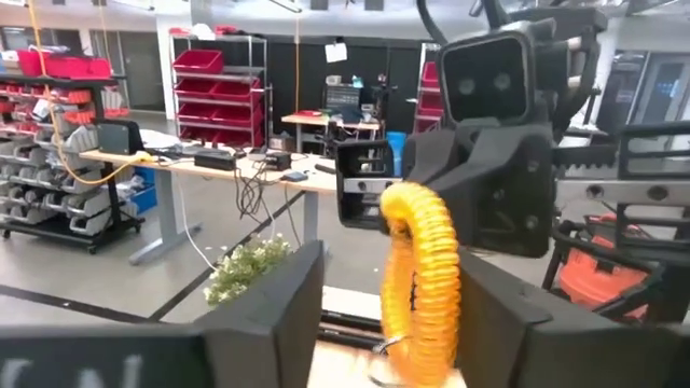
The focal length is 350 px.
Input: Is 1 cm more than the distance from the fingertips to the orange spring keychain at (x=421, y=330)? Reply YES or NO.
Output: NO
